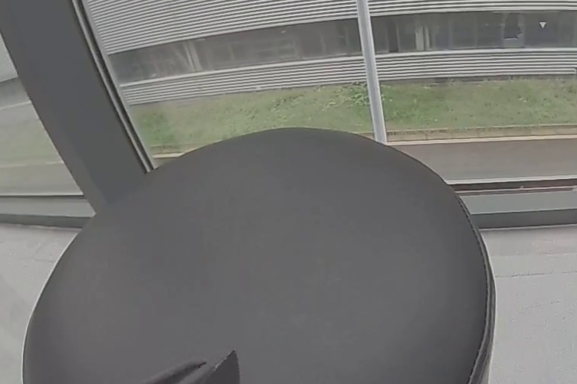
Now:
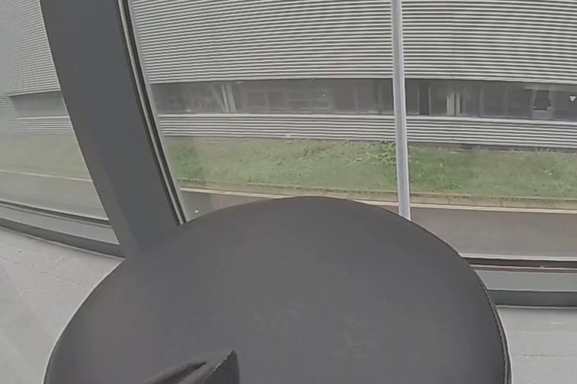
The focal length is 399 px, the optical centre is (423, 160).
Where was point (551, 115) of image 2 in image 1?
[522, 43]
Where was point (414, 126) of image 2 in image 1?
[385, 64]
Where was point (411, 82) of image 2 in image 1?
[377, 20]
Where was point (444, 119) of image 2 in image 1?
[414, 55]
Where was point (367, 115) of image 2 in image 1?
[335, 58]
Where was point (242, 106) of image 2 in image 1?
[207, 64]
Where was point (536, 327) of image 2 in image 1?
[521, 248]
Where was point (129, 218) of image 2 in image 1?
[104, 190]
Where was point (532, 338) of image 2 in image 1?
[517, 259]
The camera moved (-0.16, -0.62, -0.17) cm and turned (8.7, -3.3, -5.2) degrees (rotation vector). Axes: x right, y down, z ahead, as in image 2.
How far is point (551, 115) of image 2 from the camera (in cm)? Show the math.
In image 1: (522, 43)
Lens distortion: small
Corrected for the turn = (522, 43) rotated by (-8.7, 3.3, 5.2) degrees = (551, 115)
Parallax in x = 551 - 551 = 0 px, too small to triangulate
Depth ≈ 70.7 cm
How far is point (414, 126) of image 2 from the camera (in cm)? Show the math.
In image 1: (385, 64)
Lens distortion: small
Corrected for the turn = (385, 64) rotated by (-8.7, 3.3, 5.2) degrees = (415, 125)
Parallax in x = 415 - 414 = 1 px, too small to triangulate
Depth ≈ 76.8 cm
